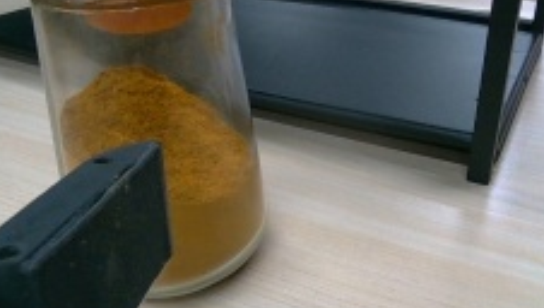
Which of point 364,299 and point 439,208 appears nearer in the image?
point 364,299

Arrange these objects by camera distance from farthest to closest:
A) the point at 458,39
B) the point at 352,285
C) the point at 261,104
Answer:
the point at 458,39, the point at 261,104, the point at 352,285

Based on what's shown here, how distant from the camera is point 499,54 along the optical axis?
19.8 centimetres

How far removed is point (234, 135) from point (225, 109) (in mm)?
11

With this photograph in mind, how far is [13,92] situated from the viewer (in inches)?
14.07

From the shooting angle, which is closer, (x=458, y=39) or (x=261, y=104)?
(x=261, y=104)

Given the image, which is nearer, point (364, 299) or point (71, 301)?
point (71, 301)

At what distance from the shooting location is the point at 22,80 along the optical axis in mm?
374

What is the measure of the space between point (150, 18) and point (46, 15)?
0.03m

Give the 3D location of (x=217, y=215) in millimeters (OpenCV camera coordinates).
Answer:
(-17, 20, 181)

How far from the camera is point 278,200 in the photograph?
23.7 centimetres

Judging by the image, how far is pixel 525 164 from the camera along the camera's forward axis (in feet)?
0.81

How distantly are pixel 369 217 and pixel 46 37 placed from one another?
13.7 centimetres

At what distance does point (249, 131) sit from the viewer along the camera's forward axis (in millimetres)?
192

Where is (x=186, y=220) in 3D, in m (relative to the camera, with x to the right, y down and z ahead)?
(-0.027, 0.021, 0.175)

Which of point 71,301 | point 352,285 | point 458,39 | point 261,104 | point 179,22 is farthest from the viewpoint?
point 458,39

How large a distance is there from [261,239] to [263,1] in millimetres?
329

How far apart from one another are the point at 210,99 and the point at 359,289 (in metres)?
0.09

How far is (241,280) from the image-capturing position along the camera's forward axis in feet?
0.64

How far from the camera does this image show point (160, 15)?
15.1cm

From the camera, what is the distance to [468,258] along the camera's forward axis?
0.20 m

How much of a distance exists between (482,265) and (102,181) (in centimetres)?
15.7

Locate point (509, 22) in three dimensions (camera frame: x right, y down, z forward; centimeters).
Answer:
(9.1, -5.1, 19.0)
